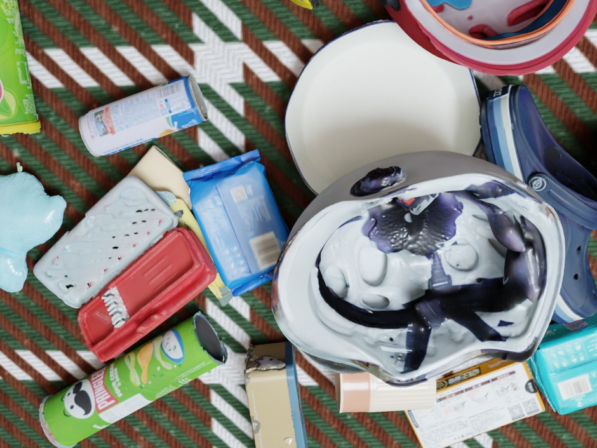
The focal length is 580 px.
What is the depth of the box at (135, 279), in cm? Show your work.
Endpoints: (81, 333), (198, 239)
Physical span ≈ 17.5 cm
Apparent span = sqrt((198 - 81)^2 + (333 - 239)^2) = 150 px
Depth = focal length * physical span / apparent span = 580 * 17.5 / 150 = 67.7 cm
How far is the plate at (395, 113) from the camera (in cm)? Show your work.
Endpoints: (284, 133), (476, 85)
Physical span ≈ 21.3 cm
Apparent span = sqrt((476 - 284)^2 + (133 - 85)^2) = 198 px
Depth = focal length * physical span / apparent span = 580 * 21.3 / 198 = 62.4 cm
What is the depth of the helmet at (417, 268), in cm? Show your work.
Endpoints: (275, 270), (564, 270)
Physical span ≈ 28.0 cm
Apparent span = 564 - 275 = 289 px
Depth = focal length * physical span / apparent span = 580 * 28.0 / 289 = 56.2 cm
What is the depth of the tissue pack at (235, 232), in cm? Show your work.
Endpoints: (217, 162), (263, 284)
Physical span ≈ 14.8 cm
Apparent span = sqrt((263 - 217)^2 + (284 - 162)^2) = 130 px
Depth = focal length * physical span / apparent span = 580 * 14.8 / 130 = 66.0 cm
